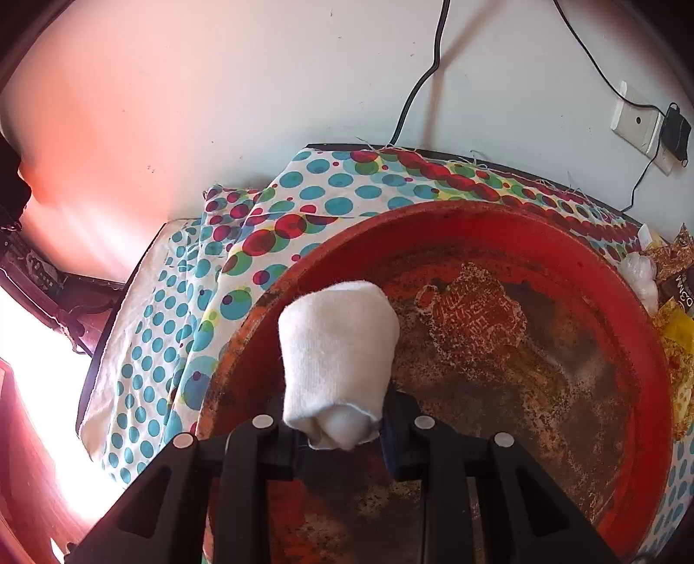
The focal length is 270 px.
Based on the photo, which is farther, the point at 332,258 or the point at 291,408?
the point at 332,258

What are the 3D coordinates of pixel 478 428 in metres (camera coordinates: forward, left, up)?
(0.122, -0.076, -0.072)

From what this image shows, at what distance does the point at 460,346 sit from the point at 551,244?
4.58 inches

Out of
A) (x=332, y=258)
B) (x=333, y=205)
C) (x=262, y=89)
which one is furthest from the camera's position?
(x=262, y=89)

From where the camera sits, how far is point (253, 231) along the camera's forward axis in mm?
213

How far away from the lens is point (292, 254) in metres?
0.198

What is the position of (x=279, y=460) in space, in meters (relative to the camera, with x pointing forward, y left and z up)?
(0.068, 0.019, -0.048)

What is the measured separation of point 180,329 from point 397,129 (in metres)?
0.392

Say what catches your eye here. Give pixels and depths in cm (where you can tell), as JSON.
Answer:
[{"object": "rolled white sock", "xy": [336, 360], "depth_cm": 8.8}, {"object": "worn red tray", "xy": [646, 390]}]

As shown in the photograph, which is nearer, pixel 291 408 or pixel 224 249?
pixel 291 408

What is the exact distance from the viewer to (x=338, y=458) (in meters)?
0.121

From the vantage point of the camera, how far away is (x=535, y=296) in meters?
0.162

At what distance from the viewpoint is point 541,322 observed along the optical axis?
0.151 meters

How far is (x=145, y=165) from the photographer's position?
1.171 feet

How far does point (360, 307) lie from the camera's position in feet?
0.323

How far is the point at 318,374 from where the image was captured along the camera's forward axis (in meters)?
0.087

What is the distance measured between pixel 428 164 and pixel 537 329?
0.202 m

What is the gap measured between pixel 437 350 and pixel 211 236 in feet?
0.937
